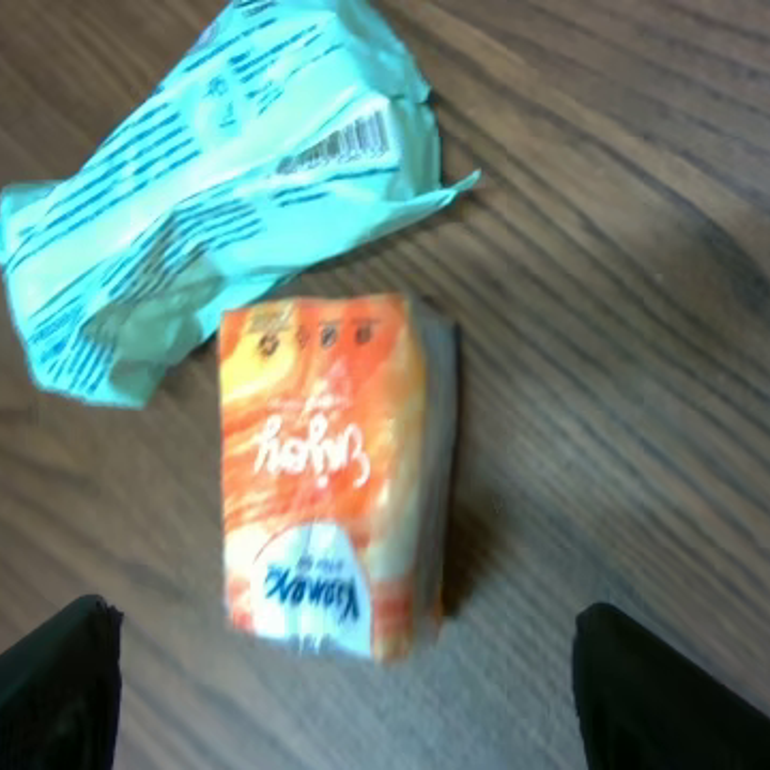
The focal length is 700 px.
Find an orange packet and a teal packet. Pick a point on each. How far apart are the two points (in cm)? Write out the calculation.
Orange packet: pixel (334, 364), depth ≈ 14.5 cm
Teal packet: pixel (268, 167), depth ≈ 14.9 cm
Gap across the image ≈ 4.5 cm
Depth gap = 14.9 - 14.5 = 0.4 cm
Distance = √(gap across the image² + depth gap²) = √(4.5² + 0.4²) = 4.5 cm
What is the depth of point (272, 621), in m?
0.15
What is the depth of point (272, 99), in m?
0.15
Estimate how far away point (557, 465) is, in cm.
15.0
